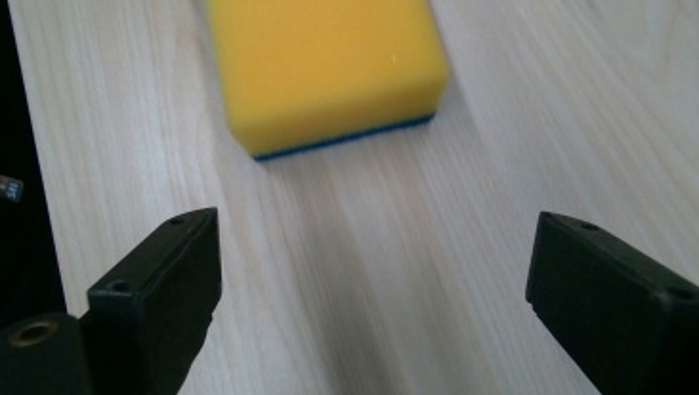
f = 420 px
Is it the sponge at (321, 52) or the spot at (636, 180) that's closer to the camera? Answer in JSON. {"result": "sponge at (321, 52)"}
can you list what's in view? there's a yellow sponge on a pale wood-look surface, two black gripper fingers, and a small blurry object in the dark area at the left edge.
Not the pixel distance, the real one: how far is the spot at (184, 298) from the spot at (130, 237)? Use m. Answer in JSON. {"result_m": 0.093}
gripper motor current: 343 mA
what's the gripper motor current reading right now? 343 mA
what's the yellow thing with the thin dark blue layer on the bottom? it looks like a kitchen sponge with a scouring pad.
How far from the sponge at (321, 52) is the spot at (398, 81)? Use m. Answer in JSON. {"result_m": 0.025}
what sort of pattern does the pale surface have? streaky wood grain
